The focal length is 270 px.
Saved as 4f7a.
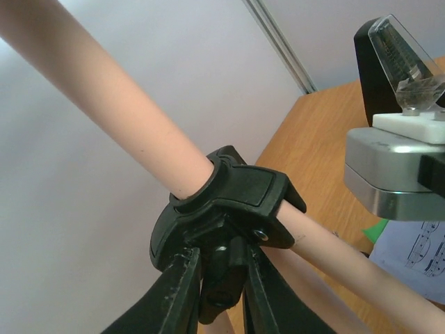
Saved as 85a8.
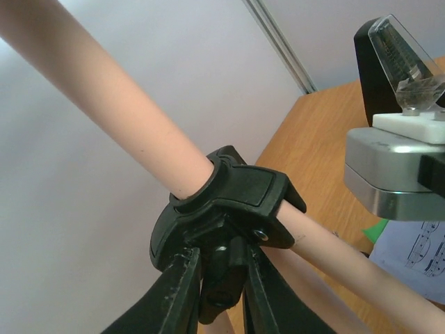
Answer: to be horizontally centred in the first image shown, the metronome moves left.
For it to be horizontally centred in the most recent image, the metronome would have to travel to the left.
